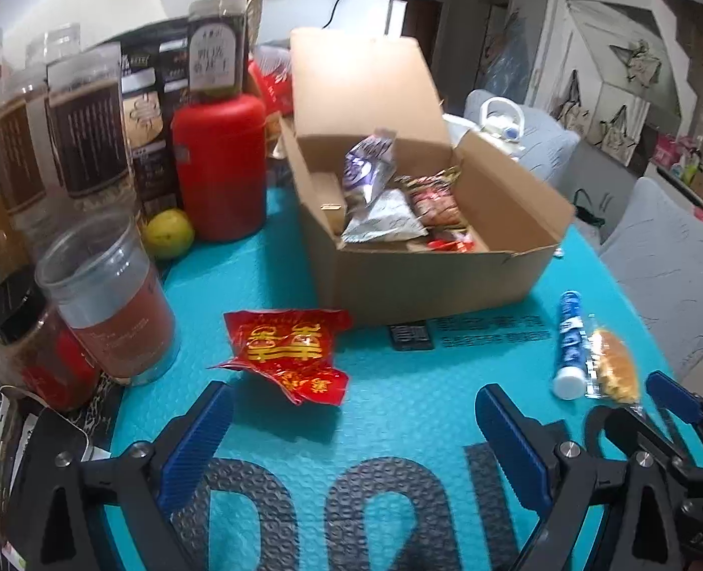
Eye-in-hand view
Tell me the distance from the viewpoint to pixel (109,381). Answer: Somewhere near 18.4 centimeters.
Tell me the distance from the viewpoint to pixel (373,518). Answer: Somewhere near 14.7 centimeters.
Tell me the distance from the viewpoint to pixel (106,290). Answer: Somewhere near 13.8 centimeters.
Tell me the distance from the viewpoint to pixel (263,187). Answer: Somewhere near 32.1 centimeters.
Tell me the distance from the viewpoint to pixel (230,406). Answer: Somewhere near 10.7 centimeters.
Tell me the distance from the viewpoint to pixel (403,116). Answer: Somewhere near 38.8 centimeters.
